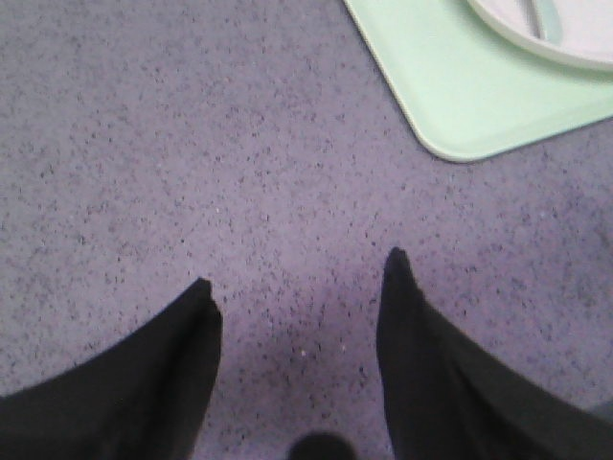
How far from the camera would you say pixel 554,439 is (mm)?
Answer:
Close to 61 mm.
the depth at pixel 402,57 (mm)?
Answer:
It's about 363 mm away.
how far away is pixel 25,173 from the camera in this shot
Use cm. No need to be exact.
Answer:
Maybe 33 cm.
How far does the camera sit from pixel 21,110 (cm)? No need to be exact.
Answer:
Roughly 36 cm from the viewpoint.
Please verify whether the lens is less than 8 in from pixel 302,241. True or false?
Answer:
false
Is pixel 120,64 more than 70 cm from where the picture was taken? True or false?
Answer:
false
